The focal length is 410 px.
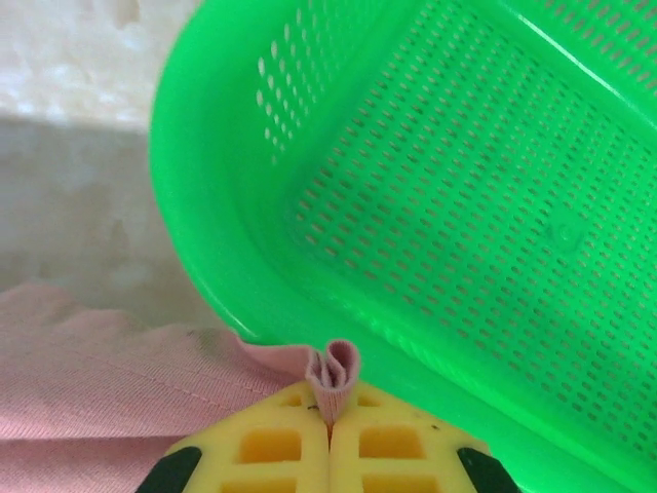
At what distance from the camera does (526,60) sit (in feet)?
0.779

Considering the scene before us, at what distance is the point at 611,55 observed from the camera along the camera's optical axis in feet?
0.761

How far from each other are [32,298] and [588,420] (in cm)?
28.9

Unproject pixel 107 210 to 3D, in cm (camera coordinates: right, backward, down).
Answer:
(-10.2, -18.5, -1.9)

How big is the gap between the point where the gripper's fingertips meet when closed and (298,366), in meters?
0.011

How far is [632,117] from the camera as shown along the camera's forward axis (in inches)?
9.77

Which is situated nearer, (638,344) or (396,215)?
(396,215)

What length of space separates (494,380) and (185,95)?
0.656 feet

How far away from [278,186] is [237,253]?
0.323 feet

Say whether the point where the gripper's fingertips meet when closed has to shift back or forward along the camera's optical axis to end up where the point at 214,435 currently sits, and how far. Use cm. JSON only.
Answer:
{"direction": "back", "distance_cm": 2.6}

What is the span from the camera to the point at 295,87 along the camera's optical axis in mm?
161

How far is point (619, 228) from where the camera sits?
0.799ft

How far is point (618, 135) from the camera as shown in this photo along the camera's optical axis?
0.815 feet

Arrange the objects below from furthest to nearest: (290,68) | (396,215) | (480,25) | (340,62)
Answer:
(480,25), (396,215), (340,62), (290,68)

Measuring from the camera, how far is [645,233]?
0.810ft

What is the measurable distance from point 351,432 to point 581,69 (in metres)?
0.266

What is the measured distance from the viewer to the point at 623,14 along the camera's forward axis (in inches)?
8.53

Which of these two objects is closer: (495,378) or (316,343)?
(316,343)

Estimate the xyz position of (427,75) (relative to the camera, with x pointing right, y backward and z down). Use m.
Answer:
(0.055, -0.224, -0.098)

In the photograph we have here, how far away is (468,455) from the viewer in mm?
61

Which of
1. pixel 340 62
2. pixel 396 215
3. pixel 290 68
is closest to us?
pixel 290 68

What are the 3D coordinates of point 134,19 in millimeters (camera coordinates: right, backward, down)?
(-95, -197, -114)

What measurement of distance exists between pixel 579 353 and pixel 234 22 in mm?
239

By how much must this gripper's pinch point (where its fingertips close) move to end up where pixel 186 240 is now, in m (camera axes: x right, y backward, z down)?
(-0.035, -0.005, -0.038)

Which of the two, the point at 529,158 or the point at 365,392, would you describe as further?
the point at 529,158

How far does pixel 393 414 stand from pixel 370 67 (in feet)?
0.617

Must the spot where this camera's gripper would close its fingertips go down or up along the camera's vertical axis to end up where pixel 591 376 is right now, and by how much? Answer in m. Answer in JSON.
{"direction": "down", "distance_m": 0.036}
